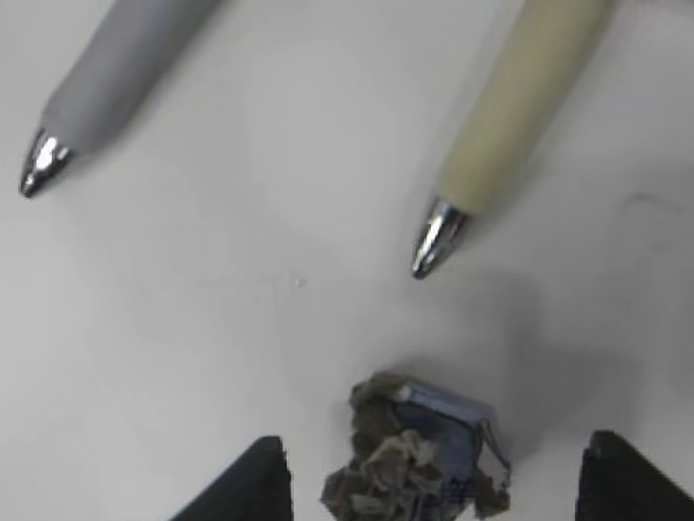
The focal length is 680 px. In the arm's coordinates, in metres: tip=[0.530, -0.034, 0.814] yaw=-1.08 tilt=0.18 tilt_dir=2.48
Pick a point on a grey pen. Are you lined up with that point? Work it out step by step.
Grey pen: pixel (142, 35)
Where the gripper would land: (444, 400)
Error right in the picture ~ -0.051 m
Error up in the picture ~ 0.066 m
Picture right, in the arm's axes = (cos(yaw), sin(yaw)) = (cos(-1.08), sin(-1.08)) = (0.471, -0.882)
Picture up, in the arm's axes = (-sin(yaw), cos(yaw)) = (0.882, 0.471)
Move = error right * picture right + error up * picture up = -0.051 * (0.471, -0.882) + 0.066 * (0.882, 0.471) = (0.034, 0.076) m
New position = tip + move = (0.530, -0.034) + (0.034, 0.076) = (0.564, 0.042) m
Distance to move = sqrt(0.034**2 + 0.076**2) = 0.083 m
Lined up (within 0.02 m)? 0.083 >= 0.02, so no
